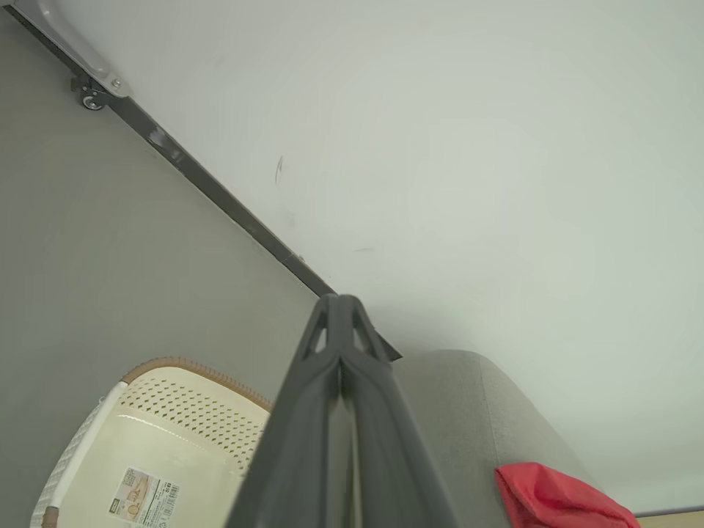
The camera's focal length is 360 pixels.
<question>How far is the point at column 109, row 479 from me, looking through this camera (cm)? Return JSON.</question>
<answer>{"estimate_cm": 43.2}</answer>
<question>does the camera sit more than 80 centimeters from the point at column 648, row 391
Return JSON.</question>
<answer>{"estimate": true}</answer>
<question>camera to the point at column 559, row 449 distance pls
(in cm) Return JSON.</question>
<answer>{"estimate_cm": 75.6}</answer>
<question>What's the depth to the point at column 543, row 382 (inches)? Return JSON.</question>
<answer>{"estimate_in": 43.0}</answer>
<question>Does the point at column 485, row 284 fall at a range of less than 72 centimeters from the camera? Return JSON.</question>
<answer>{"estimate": false}</answer>
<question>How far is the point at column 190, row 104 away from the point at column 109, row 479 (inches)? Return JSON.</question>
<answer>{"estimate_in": 26.7}</answer>
